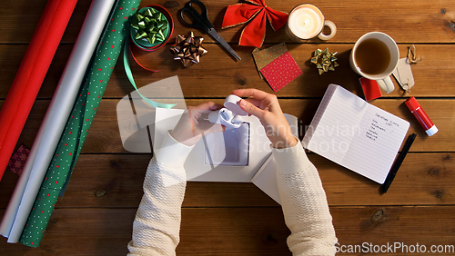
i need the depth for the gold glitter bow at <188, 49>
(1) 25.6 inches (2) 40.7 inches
(1) 25.6 inches
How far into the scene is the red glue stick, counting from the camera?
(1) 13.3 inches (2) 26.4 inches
(2) 26.4 inches
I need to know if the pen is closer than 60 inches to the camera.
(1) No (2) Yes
(2) Yes
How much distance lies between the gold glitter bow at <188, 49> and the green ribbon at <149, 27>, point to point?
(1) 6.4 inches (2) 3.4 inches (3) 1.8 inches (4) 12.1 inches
(2) 3.4 inches
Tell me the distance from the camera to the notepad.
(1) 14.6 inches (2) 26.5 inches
(2) 26.5 inches
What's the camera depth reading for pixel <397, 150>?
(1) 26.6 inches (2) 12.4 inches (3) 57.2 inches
(1) 26.6 inches
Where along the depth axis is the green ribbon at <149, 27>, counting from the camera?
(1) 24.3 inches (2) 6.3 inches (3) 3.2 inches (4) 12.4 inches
(1) 24.3 inches
